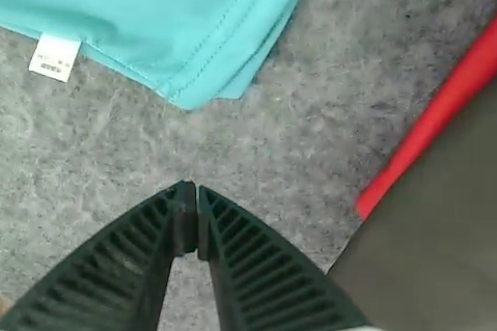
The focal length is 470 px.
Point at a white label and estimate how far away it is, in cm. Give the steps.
Pixel: (53, 56)
Edges: (35, 49), (74, 62)
Apparent size = sqrt((74 - 35)^2 + (62 - 49)^2) = 41 px
Physical size: about 1.6 cm
Depth = focal length * physical size / apparent size = 470 * 1.6 / 41 = 18.3 cm
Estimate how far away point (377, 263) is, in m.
0.172
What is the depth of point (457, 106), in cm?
18.8
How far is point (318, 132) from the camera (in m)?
0.209
